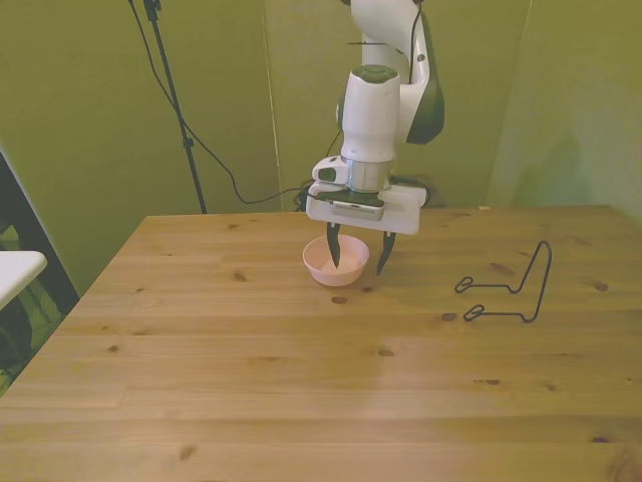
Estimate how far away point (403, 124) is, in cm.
65.7
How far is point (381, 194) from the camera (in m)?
0.652
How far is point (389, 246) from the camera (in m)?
0.699
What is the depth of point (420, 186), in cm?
64.2
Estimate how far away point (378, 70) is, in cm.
57.6
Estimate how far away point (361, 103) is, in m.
0.574
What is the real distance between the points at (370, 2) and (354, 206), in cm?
36.6
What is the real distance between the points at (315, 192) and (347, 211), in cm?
6.4
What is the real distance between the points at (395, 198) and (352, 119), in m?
0.145
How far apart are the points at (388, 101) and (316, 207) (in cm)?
21.7
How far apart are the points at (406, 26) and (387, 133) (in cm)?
24.7
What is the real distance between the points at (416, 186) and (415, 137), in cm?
9.2
